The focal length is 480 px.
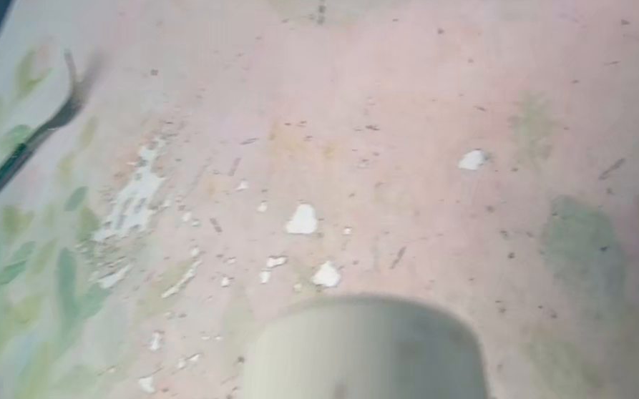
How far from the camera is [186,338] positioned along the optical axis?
0.30m

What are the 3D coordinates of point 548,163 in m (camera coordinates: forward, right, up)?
(0.214, 0.105, 0.015)

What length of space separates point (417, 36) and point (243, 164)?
0.429ft

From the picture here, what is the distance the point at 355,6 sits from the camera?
0.990ft

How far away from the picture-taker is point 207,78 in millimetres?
359

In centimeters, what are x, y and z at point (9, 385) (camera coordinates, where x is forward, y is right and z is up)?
(39.3, -24.0, -13.6)

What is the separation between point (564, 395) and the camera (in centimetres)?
18.6

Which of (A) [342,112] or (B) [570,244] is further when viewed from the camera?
(A) [342,112]

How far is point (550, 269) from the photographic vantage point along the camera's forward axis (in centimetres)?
20.2

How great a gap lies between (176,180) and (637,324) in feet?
0.94

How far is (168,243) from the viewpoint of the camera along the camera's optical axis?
0.34 meters

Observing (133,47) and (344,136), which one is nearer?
(344,136)

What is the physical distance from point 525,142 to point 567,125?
0.063ft

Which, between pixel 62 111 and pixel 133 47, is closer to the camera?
pixel 133 47

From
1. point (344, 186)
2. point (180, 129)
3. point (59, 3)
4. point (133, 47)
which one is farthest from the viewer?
point (59, 3)

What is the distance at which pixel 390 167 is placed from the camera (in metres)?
0.26

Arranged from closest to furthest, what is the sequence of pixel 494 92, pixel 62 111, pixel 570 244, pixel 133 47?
1. pixel 570 244
2. pixel 494 92
3. pixel 133 47
4. pixel 62 111

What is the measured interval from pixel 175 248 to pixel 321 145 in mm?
123

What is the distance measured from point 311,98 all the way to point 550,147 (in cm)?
14.4

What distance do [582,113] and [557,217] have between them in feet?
0.15

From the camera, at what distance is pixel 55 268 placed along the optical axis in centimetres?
39.9

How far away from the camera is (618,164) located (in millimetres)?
198

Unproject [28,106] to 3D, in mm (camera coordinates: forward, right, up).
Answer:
(493, -277, 83)
